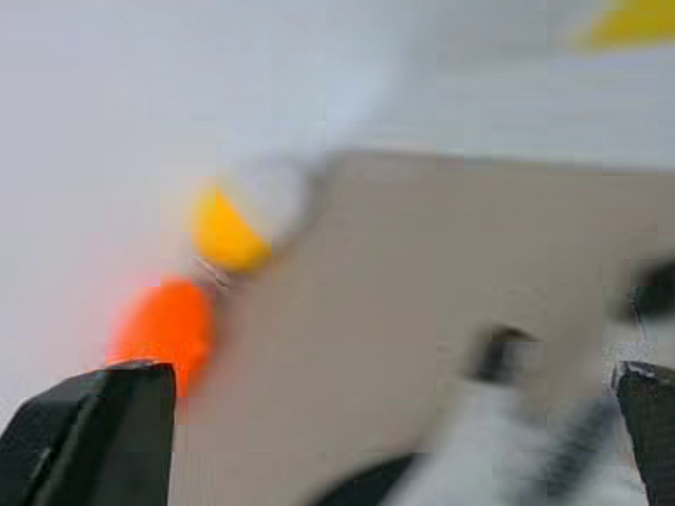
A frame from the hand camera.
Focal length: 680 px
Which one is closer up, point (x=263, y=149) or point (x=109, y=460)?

point (x=109, y=460)

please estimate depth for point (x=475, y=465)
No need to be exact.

26 cm

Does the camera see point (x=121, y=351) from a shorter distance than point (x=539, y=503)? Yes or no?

no

